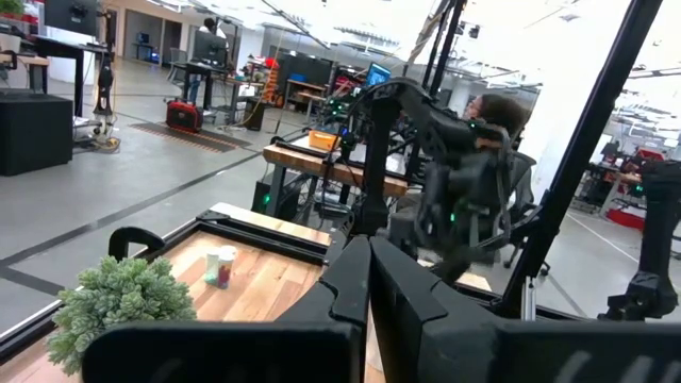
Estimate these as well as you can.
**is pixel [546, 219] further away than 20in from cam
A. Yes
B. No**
A

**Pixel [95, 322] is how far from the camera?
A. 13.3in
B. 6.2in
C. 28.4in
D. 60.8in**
A

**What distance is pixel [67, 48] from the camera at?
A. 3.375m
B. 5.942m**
A

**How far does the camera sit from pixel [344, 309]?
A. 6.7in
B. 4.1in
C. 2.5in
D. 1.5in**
C

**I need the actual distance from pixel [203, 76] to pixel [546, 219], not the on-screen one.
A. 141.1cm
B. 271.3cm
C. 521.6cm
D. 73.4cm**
C

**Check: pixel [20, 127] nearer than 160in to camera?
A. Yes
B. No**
A

